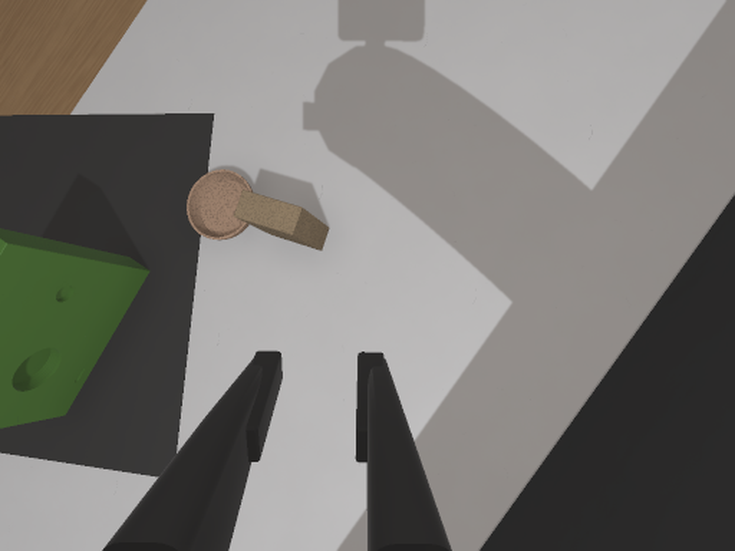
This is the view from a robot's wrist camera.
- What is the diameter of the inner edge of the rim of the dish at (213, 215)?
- Approximately 72 mm
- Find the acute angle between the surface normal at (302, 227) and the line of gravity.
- Approximately 89°
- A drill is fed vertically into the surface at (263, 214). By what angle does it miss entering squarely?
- Approximately 0°
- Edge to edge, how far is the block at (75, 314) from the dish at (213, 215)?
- Approximately 77 mm
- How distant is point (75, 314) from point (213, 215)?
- Approximately 170 mm
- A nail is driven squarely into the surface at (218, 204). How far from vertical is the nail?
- Approximately 0°
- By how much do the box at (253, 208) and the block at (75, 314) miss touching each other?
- Approximately 149 mm
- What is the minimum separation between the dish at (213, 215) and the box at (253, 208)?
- Approximately 20 mm
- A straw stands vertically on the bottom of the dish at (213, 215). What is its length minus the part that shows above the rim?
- Approximately 17 mm
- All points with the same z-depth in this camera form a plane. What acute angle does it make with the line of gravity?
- Approximately 77°
